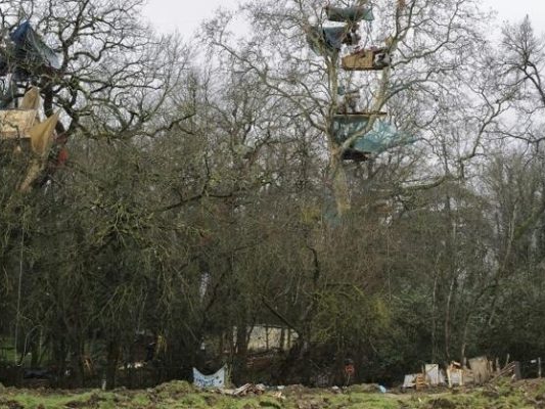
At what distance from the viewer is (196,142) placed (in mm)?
25688

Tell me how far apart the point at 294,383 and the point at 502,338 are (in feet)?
27.7

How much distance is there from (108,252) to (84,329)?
270cm

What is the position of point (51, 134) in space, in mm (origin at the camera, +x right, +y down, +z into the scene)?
(-5469, -1742, 23215)

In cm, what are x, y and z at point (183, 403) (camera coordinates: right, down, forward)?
(-181, 407, 1891)

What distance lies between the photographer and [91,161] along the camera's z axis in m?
25.4

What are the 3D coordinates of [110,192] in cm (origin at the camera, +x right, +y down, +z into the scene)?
(-391, -29, 2259)

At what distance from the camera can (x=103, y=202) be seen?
2232 cm

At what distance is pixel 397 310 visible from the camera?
29303mm

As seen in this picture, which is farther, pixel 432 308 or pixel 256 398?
pixel 432 308

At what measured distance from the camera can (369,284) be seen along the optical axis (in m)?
27.7

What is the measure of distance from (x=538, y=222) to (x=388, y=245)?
10688 mm

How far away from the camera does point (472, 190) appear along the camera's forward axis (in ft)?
127

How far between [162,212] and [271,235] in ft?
13.4

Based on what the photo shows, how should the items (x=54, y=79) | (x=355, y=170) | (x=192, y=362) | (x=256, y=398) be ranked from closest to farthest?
(x=256, y=398) → (x=54, y=79) → (x=192, y=362) → (x=355, y=170)

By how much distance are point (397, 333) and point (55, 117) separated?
1276 centimetres

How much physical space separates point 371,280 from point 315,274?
85.3 inches

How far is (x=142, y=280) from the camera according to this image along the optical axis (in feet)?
79.5

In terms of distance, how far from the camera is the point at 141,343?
29378 mm

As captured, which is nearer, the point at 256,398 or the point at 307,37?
the point at 256,398

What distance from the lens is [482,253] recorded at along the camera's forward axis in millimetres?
32992

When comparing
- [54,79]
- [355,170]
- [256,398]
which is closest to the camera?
[256,398]

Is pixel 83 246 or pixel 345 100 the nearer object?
pixel 83 246
